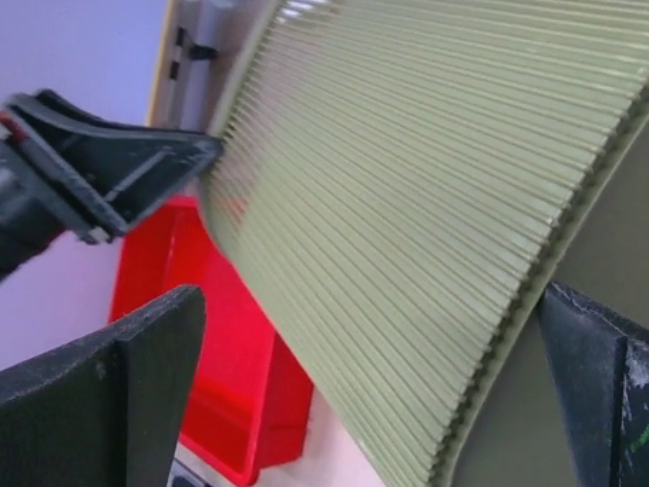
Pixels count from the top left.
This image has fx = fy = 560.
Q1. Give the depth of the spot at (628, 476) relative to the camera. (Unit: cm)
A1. 9.3

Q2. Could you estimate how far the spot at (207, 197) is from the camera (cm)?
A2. 37.0

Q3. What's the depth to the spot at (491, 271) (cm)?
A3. 14.5

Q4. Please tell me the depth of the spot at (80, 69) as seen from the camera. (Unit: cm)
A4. 87.1

